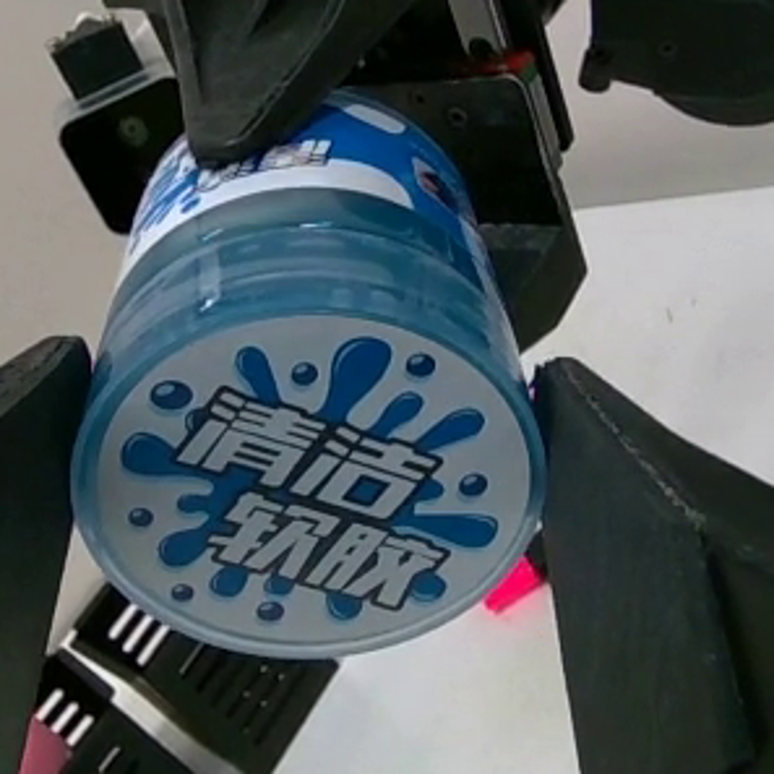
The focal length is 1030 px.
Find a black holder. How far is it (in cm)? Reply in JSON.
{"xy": [243, 704], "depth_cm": 53.0}
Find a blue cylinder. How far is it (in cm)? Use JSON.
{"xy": [308, 452], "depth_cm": 13.1}
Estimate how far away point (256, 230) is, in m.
0.14
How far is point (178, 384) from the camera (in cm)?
12.5
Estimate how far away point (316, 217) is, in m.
0.14
